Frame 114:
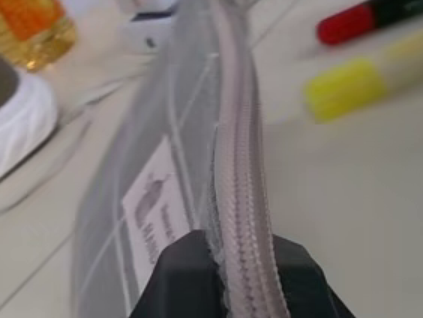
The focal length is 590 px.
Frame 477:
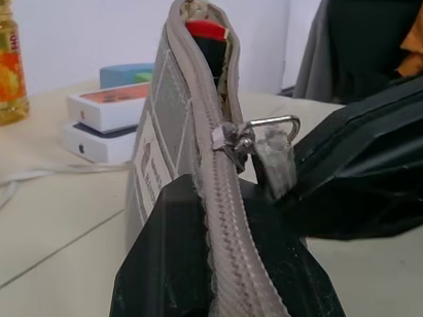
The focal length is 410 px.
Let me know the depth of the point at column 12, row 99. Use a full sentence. The point at column 12, row 99 is at a depth of 19.8 inches.
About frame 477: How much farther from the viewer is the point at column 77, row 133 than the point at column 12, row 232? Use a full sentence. How much farther the point at column 77, row 133 is than the point at column 12, row 232 from the camera: 5.3 inches.
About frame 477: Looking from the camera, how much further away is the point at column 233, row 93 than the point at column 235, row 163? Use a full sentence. Along the optical axis, the point at column 233, row 93 is offset behind the point at column 235, row 163 by 1.0 inches.
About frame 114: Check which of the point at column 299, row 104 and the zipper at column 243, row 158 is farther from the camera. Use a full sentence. Out of the point at column 299, row 104 and the zipper at column 243, row 158, the one further from the camera is the point at column 299, row 104.
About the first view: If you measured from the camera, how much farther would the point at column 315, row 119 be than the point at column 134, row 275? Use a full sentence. Relative to the camera, the point at column 315, row 119 is deeper than the point at column 134, row 275 by 6.3 inches.
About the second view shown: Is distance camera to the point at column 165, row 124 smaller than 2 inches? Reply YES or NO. NO
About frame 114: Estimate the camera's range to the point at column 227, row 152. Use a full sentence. In camera coordinates, the point at column 227, row 152 has a depth of 3.5 inches.
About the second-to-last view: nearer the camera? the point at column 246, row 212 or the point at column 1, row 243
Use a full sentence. Looking at the point at column 246, row 212 and the point at column 1, row 243, the camera sits closer to the point at column 246, row 212.
